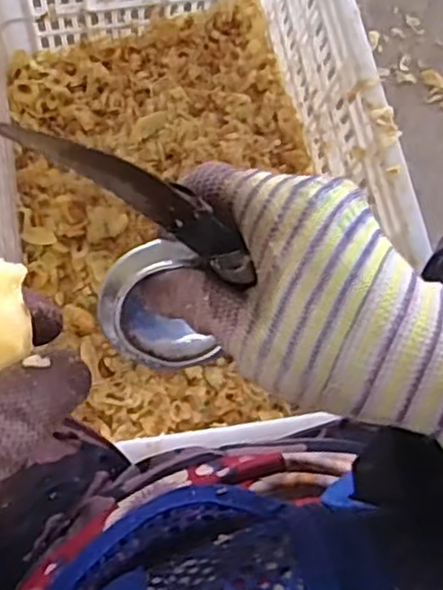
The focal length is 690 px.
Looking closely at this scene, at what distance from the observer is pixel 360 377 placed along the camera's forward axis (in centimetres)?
24.1

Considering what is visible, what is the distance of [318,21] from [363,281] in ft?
1.56

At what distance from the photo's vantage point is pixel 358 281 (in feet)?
0.78

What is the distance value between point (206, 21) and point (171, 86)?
0.292ft

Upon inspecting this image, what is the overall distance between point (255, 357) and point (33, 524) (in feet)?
0.62

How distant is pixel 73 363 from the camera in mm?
217

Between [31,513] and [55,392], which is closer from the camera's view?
[55,392]

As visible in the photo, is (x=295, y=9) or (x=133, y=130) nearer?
(x=295, y=9)

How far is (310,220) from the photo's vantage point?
0.23 metres

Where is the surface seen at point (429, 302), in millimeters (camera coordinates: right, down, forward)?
(71, 2, 250)

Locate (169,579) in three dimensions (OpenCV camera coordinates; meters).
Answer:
(-0.022, 0.112, 0.290)

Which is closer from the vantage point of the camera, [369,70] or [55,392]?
[55,392]

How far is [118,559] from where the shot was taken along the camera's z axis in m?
0.33

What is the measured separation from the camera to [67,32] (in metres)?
0.79

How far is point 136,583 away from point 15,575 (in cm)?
9.3

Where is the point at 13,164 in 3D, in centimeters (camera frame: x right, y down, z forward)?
(-24.5, -15.3, 77.8)

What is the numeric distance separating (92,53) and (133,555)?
2.163ft

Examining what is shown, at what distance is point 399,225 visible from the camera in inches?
22.15

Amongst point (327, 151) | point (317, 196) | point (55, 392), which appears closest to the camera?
point (55, 392)

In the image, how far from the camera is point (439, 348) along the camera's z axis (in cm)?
24.3

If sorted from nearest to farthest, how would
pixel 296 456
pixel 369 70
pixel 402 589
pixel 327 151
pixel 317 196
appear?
1. pixel 317 196
2. pixel 402 589
3. pixel 296 456
4. pixel 369 70
5. pixel 327 151

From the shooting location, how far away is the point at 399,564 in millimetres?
278

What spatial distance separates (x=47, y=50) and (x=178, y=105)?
0.635ft
